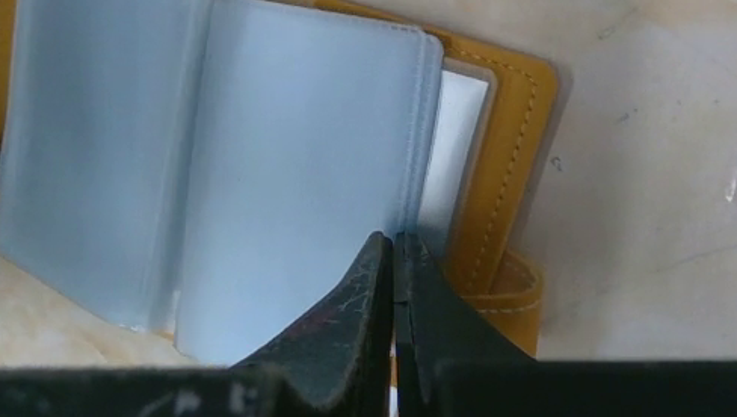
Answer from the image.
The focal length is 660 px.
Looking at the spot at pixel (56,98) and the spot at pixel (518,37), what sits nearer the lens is the spot at pixel (518,37).
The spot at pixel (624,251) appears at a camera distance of 14 centimetres.
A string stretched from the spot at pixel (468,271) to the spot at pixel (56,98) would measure 12 centimetres.
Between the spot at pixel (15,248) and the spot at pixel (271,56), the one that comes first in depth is the spot at pixel (271,56).
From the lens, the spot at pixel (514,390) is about 3 centimetres away.
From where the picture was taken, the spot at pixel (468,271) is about 15 centimetres away.
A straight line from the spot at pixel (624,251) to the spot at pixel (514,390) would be 12 centimetres long.
